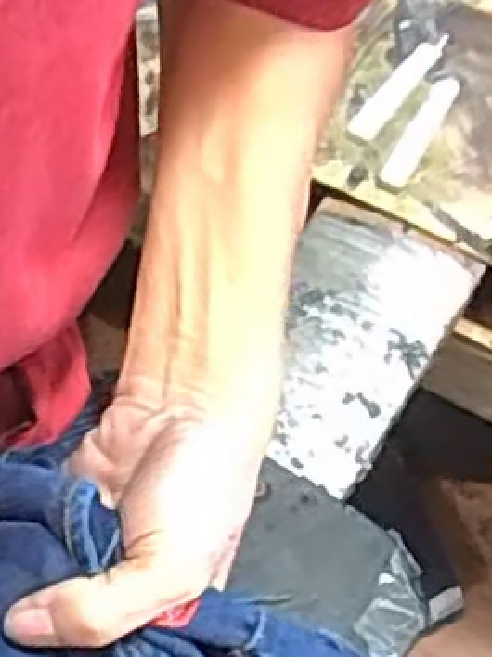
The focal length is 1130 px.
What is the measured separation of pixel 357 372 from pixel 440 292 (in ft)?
0.228

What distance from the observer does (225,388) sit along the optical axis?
41.9 cm

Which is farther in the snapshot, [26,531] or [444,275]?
[444,275]

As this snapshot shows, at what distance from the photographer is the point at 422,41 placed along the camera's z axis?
26.87 inches

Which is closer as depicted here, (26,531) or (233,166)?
(26,531)

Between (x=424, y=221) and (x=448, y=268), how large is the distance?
0.029 m

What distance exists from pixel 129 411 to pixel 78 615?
3.55 inches

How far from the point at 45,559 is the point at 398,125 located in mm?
364

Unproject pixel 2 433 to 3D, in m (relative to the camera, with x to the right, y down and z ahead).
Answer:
(-0.103, 0.045, 0.471)

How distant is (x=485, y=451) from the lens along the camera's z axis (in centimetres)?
150.9

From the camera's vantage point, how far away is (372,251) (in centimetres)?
61.4

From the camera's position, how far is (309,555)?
20.71 inches

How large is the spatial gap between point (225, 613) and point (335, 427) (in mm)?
186

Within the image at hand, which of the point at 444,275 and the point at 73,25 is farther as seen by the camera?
the point at 444,275

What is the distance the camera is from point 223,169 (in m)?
0.433

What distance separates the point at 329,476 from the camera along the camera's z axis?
0.549 metres

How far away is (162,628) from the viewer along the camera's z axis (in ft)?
1.230

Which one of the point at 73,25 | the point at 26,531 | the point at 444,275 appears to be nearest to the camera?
the point at 73,25

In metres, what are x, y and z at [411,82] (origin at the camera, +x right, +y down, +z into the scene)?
(0.094, -0.140, 0.659)

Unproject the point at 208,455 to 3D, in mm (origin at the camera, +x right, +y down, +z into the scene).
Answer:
(-13, 46, 403)

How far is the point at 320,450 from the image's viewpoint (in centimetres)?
55.3

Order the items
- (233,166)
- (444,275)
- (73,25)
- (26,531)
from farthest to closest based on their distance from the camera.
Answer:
1. (444,275)
2. (233,166)
3. (26,531)
4. (73,25)

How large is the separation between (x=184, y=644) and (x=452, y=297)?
0.294 meters
